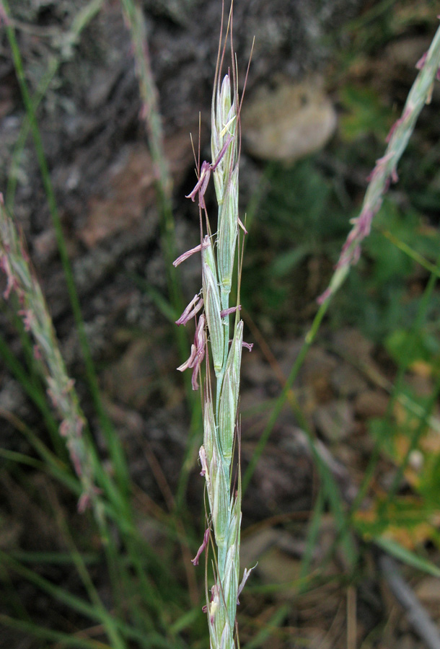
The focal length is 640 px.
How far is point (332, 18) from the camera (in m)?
0.20
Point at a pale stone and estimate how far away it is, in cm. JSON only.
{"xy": [288, 120], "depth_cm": 19.5}
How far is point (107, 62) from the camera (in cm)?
16.5
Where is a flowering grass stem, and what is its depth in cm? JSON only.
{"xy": [218, 354], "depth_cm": 8.2}
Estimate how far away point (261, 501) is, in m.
0.20
